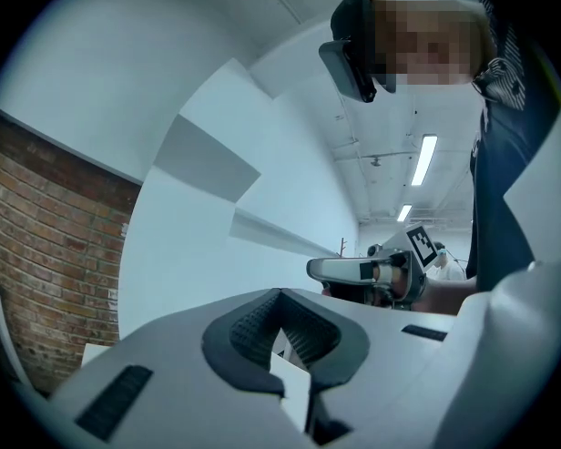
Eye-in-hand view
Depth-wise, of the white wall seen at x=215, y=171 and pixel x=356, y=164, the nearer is the white wall seen at x=215, y=171.
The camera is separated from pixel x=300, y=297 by 0.09 m.
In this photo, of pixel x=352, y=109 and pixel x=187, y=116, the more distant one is pixel x=352, y=109.
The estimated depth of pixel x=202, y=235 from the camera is 0.54 m.
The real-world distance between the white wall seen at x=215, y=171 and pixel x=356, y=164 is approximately 2.69 m.
